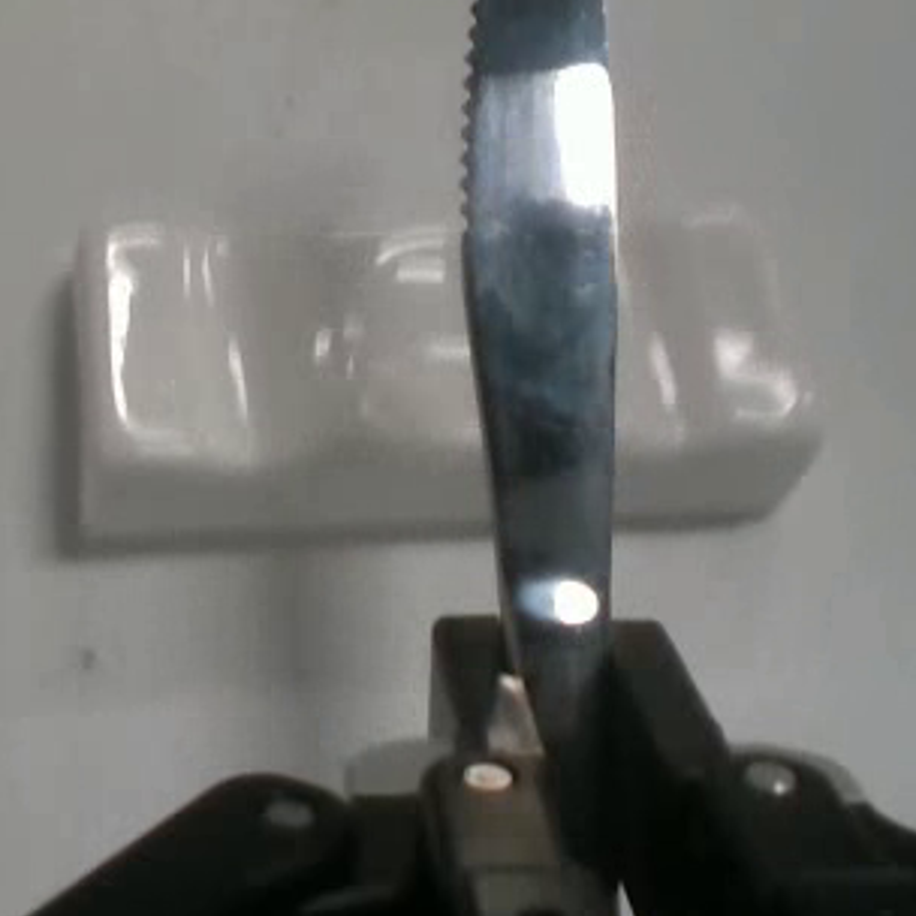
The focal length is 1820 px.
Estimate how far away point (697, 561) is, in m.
0.272
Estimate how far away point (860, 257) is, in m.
0.295
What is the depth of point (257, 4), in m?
0.302
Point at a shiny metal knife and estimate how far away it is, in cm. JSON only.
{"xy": [540, 173], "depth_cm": 17.9}
